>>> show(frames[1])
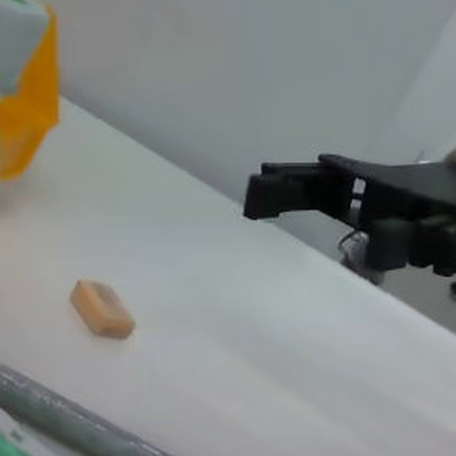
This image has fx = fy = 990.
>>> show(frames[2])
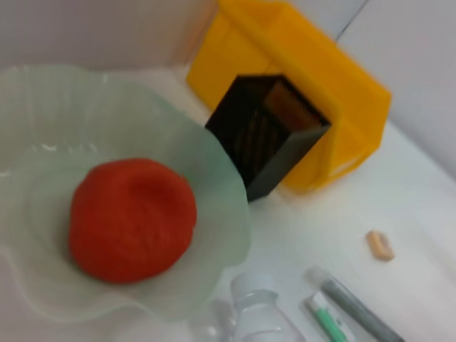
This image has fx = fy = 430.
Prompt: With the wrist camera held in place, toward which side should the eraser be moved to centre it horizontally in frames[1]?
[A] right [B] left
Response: A

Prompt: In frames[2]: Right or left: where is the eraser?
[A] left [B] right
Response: B

